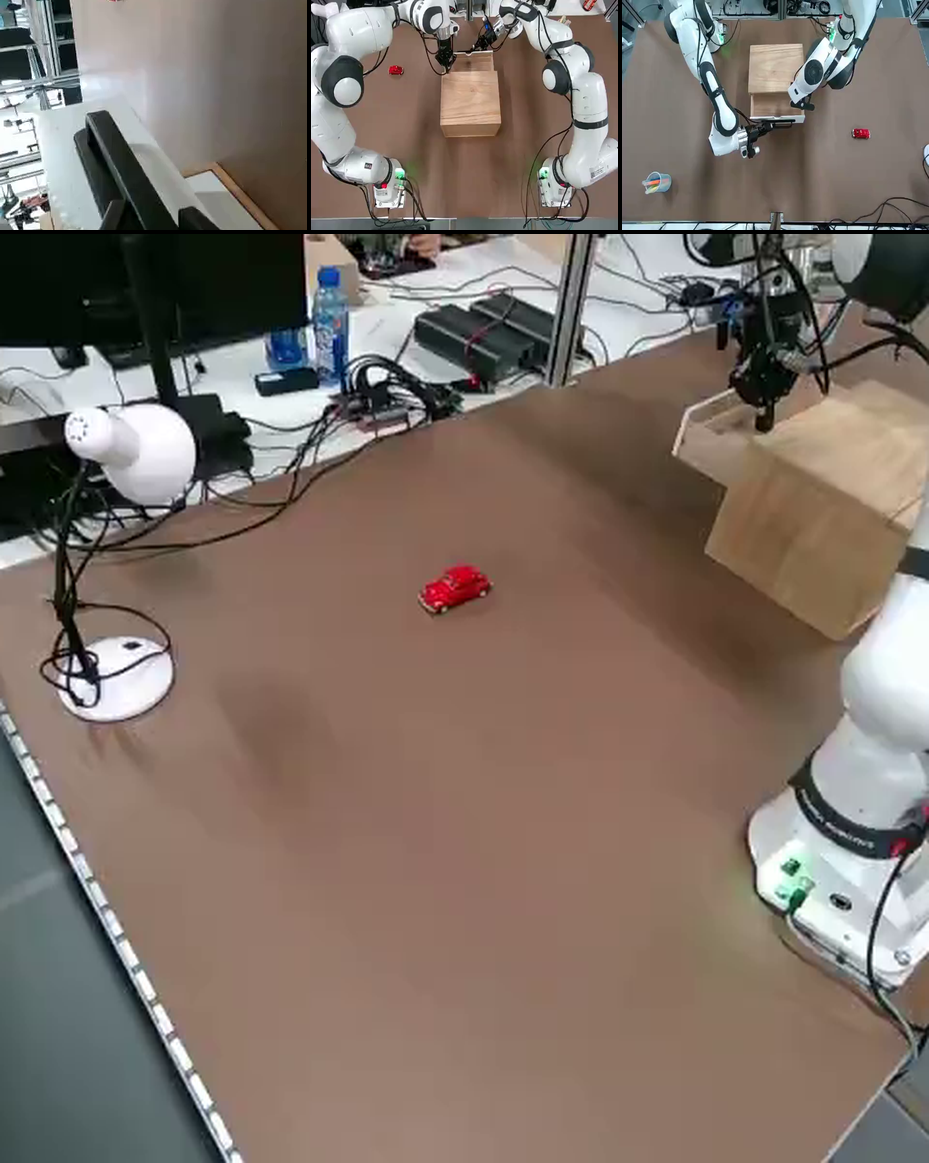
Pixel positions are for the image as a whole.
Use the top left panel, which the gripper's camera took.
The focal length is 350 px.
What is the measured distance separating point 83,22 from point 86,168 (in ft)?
2.957

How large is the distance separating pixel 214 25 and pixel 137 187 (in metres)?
0.251

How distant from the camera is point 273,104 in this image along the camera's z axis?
0.303 metres

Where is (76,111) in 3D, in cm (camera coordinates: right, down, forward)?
(-5.6, -0.3, 26.6)

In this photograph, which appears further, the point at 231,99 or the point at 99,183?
the point at 231,99

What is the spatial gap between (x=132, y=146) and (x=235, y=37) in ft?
0.570

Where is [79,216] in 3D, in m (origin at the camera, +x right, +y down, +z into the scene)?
(-0.039, 0.055, 0.197)

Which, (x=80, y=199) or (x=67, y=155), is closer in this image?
(x=80, y=199)

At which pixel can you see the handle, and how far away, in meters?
[139,202], 0.154 meters

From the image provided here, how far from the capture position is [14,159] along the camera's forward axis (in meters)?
1.526

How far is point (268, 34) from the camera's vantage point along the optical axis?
11.27 inches

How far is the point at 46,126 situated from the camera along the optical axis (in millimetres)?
252

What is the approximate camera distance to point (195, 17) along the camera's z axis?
0.402 meters

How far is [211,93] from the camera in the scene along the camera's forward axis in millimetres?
402

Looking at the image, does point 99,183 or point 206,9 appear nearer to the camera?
point 99,183

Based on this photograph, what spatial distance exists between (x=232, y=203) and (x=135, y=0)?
369 mm

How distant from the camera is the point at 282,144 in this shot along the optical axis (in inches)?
11.94

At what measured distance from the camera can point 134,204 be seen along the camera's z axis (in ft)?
0.501
